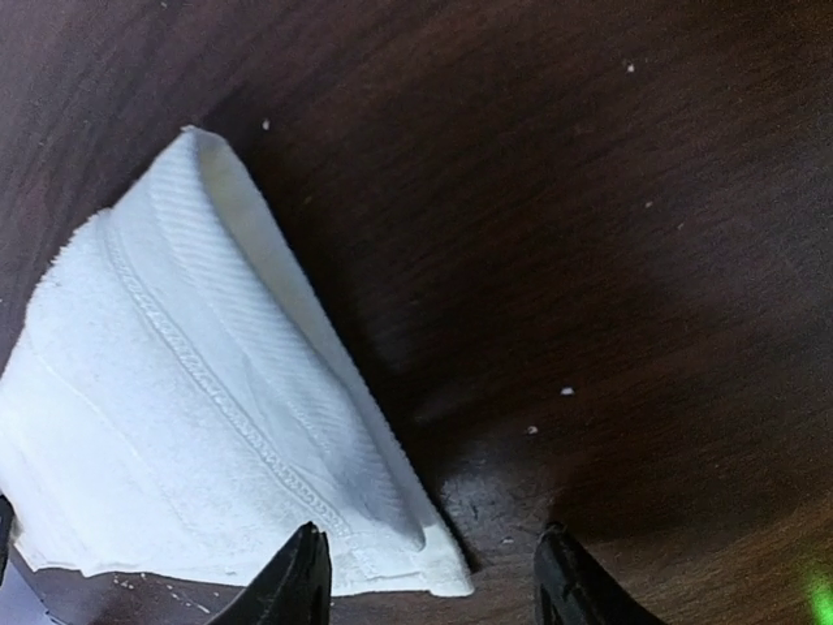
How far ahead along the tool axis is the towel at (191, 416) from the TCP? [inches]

1 in.

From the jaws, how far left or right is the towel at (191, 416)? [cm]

Left by 7 cm.

